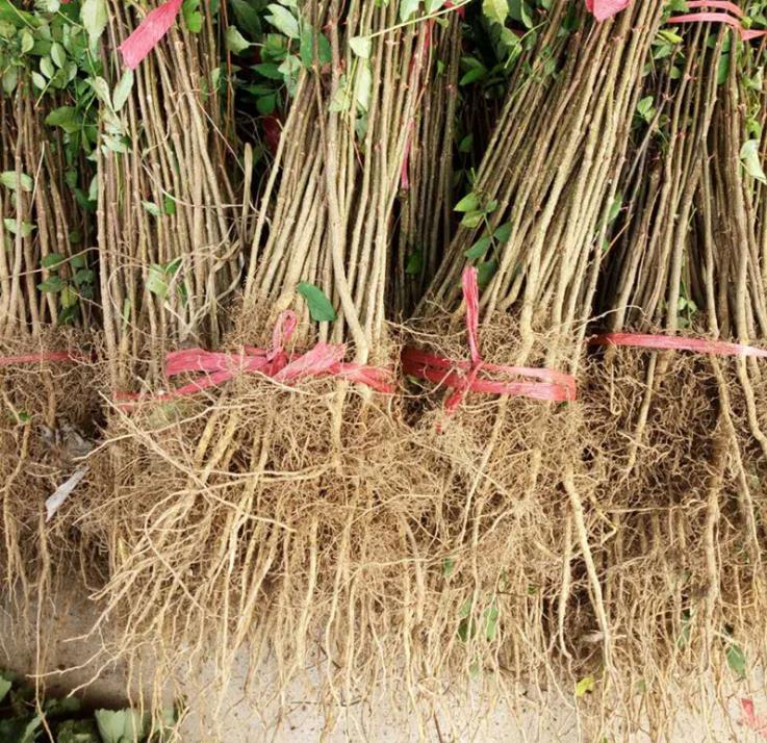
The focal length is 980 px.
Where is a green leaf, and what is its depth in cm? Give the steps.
Pixel: (363, 85)
Opposite edges: (362, 110), (364, 59)
Apparent span = sqrt((364 - 362)**2 + (110 - 59)**2) = 51 px
Real span ~ 4.2 cm
Distance from the camera = focal length * real span / apparent span = 980 * 4.2 / 51 = 80.7 cm
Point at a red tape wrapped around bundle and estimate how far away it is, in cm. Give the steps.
Pixel: (265, 365)
Opposite edges: (118, 396), (386, 369)
Apparent span = sqrt((386 - 118)**2 + (396 - 369)**2) = 269 px
Real span ~ 22.1 cm
Distance from the camera = focal length * real span / apparent span = 980 * 22.1 / 269 = 80.5 cm
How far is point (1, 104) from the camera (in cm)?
96.3
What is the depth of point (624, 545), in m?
0.910
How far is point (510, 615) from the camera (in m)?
0.869
